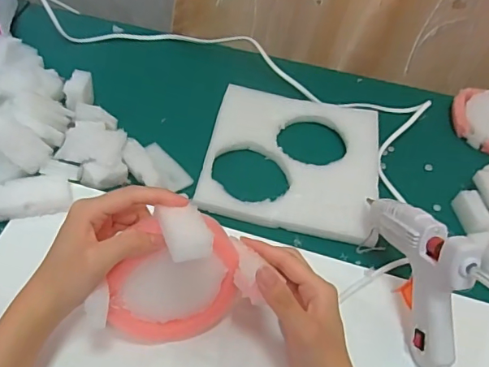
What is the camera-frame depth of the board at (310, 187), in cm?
50.7
